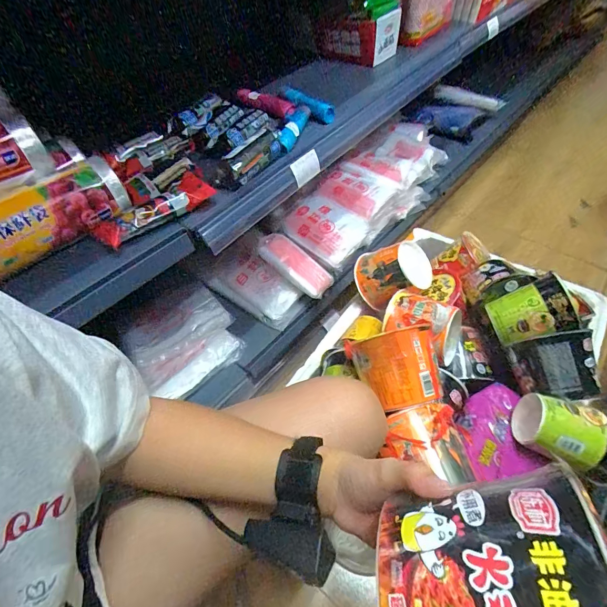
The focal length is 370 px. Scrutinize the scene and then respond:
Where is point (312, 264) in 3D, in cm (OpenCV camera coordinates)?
(2.1, -9.7, 90.8)

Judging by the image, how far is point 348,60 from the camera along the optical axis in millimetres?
891

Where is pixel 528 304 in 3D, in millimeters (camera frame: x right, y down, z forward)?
(374, 1, 613)

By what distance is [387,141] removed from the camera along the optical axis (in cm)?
121.9

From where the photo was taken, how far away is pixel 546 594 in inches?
6.11

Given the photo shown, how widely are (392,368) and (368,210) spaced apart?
1.836 feet

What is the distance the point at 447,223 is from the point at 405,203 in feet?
1.136

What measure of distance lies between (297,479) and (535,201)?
5.283ft

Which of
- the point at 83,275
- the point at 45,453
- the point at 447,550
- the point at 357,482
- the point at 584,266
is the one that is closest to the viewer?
the point at 447,550

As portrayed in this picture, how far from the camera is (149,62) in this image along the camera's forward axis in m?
0.417

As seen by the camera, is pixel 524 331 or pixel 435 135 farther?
pixel 435 135

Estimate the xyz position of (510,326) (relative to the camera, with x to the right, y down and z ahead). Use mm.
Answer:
(353, 39, 629)

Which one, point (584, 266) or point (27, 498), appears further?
point (584, 266)

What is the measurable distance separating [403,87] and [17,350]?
0.899 metres

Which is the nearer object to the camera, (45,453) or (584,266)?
(45,453)

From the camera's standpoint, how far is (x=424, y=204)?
1.211 metres

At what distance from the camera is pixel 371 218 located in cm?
96.4

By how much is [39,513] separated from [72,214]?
0.387 meters

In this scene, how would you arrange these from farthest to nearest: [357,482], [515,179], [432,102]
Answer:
[515,179] > [432,102] > [357,482]

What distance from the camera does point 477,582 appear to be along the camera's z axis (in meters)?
0.169

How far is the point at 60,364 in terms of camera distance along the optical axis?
26.9 centimetres

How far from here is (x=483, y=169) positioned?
64.49 inches

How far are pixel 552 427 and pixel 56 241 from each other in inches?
28.11
